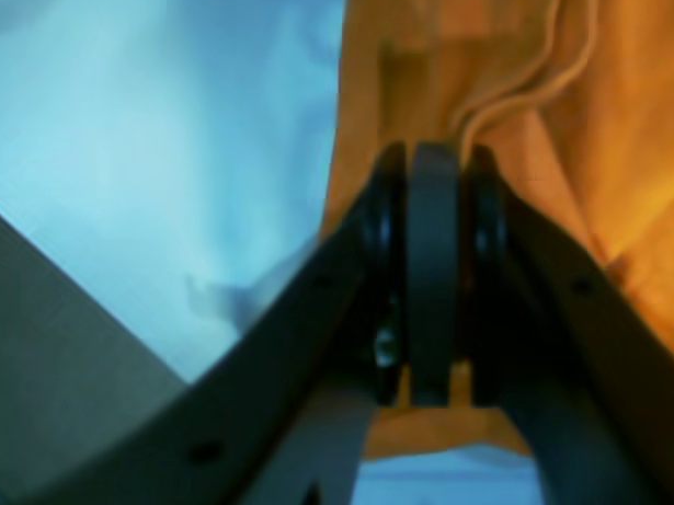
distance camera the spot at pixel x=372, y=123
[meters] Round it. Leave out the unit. 0.17
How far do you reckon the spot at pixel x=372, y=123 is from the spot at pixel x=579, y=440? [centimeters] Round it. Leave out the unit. 12
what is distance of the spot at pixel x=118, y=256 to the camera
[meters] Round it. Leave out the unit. 0.24
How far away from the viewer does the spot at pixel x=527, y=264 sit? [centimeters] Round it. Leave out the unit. 8
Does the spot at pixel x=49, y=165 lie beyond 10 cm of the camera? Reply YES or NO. YES
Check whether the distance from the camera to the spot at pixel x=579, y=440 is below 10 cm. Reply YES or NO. YES
